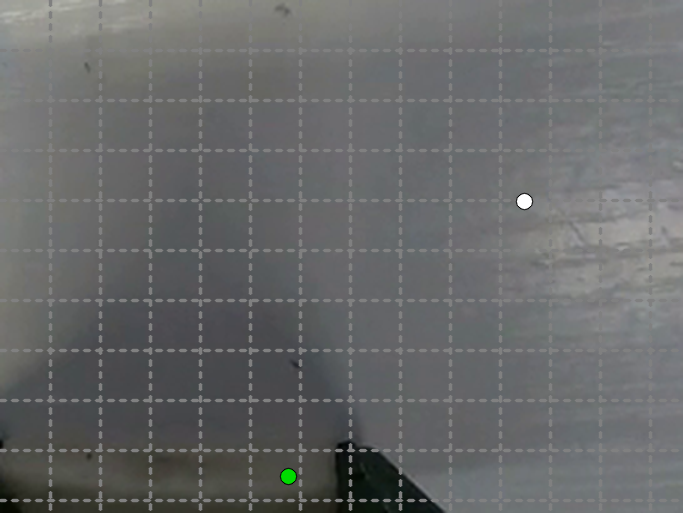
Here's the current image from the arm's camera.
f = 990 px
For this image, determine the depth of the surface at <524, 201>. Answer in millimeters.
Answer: Roughly 135 millimetres.
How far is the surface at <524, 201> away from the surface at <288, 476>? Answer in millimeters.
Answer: Roughly 50 millimetres.
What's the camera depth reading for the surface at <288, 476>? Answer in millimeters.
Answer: Roughly 140 millimetres.
